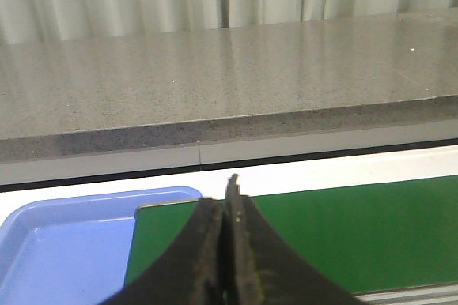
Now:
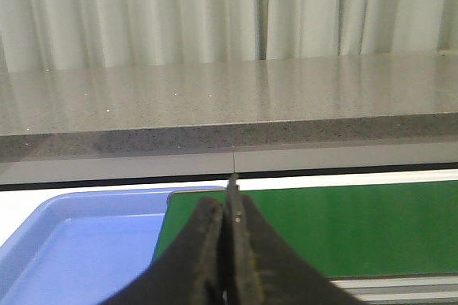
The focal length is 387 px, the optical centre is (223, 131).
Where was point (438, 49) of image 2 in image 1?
[398, 12]
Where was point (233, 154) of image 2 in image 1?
[199, 147]
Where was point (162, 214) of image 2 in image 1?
[132, 220]
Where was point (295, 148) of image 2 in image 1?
[258, 139]
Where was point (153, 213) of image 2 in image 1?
[121, 217]
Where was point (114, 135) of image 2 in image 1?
[76, 137]
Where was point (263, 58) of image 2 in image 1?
[226, 26]
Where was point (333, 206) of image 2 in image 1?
[291, 217]
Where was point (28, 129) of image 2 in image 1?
out of view
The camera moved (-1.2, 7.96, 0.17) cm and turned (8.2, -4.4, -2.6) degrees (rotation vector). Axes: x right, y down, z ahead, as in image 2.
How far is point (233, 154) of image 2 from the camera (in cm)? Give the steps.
Match in image 1: (199, 147)
Lens distortion: small
With the camera's turn undone = (199, 147) rotated by (-8.2, 4.4, 2.6) degrees = (227, 203)
Parallax in y = 203 − 154 = 49 px
Pixels from centre = 203 − 131 = 72 px
Depth = (focal length × move down − pixels from centre × move ahead) ÷ parallax = (387 × 7.96 − 72 × 0.17) ÷ 49 = (3080.52 − 12.24) ÷ 49 = 3068.28 ÷ 49 = 62.6 cm
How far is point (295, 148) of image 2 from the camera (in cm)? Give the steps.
Match in image 1: (258, 139)
Lens distortion: small
With the camera's turn undone = (258, 139) rotated by (-8.2, 4.4, 2.6) degrees = (287, 198)
Parallax in y = 198 − 148 = 50 px
Pixels from centre = 198 − 131 = 67 px
Depth = (focal length × move down − pixels from centre × move ahead) ÷ parallax = (387 × 7.96 − 67 × 0.17) ÷ 50 = (3080.52 − 11.39) ÷ 50 = 3069.13 ÷ 50 = 61.4 cm
